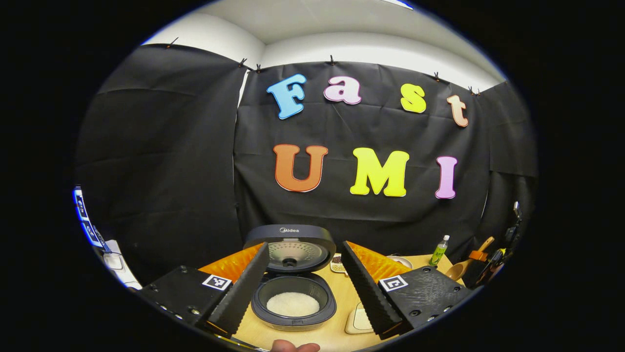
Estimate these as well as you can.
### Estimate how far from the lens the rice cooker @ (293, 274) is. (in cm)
around 38.7 cm

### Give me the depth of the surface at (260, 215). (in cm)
around 92.7 cm

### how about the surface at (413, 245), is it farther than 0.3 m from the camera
yes

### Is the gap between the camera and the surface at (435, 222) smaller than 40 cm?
no

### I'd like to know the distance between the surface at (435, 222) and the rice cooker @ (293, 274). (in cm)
around 81.7 cm

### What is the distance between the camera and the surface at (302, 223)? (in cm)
around 87.0 cm

